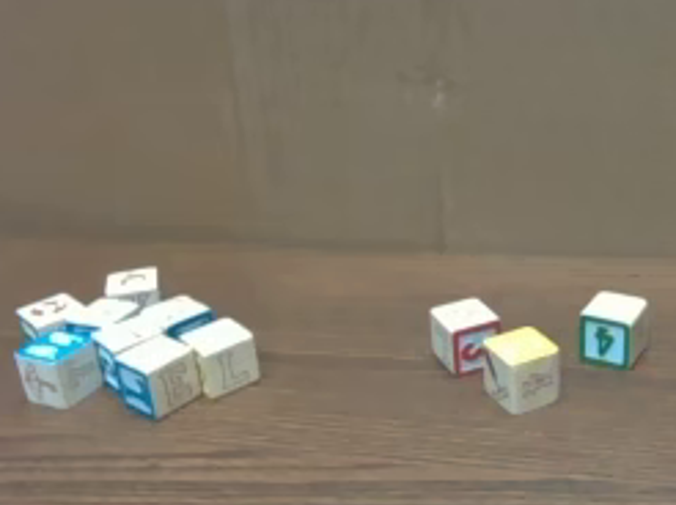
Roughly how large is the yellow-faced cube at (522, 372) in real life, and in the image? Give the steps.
Physical size ≈ 4.2 cm
Endpoints: (522, 330), (522, 413)
Size in pixels = 413 - 330 = 83 px
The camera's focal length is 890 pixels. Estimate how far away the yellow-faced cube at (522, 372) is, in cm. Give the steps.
Depth = focal length × physical size / size in pixels = 890 × 4.2 / 83 = 45.0 cm
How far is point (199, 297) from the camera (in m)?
0.60
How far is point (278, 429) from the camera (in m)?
0.46
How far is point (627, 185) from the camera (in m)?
0.61
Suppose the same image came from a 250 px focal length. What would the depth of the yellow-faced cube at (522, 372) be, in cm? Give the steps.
Depth = focal length × physical size / size in pixels = 250 × 4.2 / 83 = 12.7 cm
